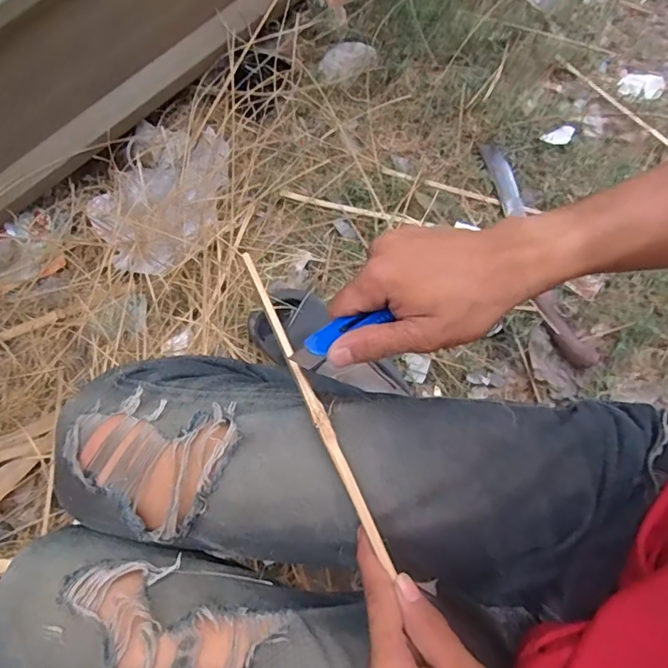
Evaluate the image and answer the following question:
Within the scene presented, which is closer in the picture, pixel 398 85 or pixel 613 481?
pixel 613 481

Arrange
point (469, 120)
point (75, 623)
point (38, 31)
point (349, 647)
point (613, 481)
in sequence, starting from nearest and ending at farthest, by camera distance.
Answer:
point (75, 623), point (349, 647), point (613, 481), point (38, 31), point (469, 120)

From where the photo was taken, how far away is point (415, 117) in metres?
0.925

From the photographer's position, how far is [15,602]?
301 millimetres

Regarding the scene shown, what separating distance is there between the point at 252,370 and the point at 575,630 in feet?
0.951

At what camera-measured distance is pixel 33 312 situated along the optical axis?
0.839 m

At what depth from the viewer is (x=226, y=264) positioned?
0.827 metres

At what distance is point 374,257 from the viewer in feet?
1.121

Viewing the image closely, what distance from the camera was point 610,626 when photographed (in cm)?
34.6

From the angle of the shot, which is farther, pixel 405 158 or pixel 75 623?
pixel 405 158

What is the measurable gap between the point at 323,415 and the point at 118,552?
163mm

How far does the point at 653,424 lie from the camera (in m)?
0.442

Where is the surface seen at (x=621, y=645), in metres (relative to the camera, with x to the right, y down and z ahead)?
(0.177, 0.193, 0.342)

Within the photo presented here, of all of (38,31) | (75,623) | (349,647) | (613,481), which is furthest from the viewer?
(38,31)

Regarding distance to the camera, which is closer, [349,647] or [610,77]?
[349,647]

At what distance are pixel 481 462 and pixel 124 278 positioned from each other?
0.672m

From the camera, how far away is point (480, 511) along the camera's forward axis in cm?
37.9

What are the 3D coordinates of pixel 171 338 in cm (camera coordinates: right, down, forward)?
(-26.0, 0.8, 81.6)

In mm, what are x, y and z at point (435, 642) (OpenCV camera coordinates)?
(57, 177, 307)

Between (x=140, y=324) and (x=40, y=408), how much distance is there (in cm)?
20.2

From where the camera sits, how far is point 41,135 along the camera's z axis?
82.5cm

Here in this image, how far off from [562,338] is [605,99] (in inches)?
17.78

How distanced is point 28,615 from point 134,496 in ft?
0.285
